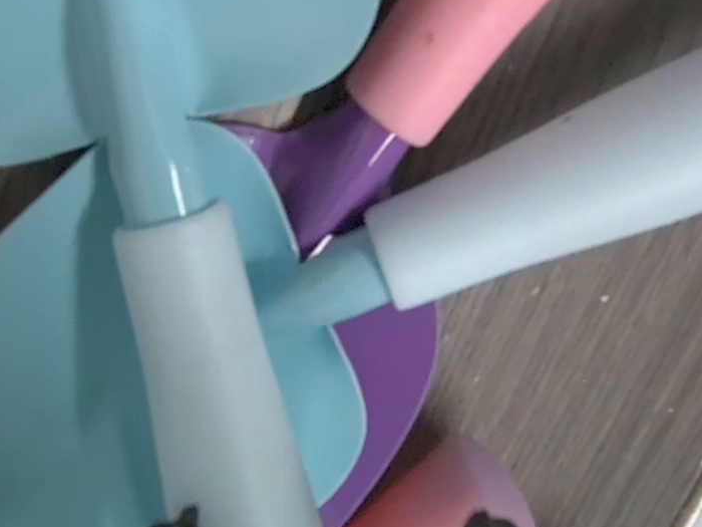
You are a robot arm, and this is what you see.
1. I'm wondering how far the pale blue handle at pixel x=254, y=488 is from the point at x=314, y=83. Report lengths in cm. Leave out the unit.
5.5
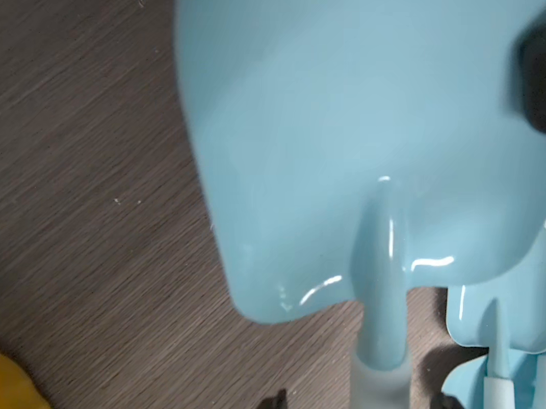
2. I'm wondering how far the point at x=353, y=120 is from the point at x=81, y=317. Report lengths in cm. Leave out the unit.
21.9
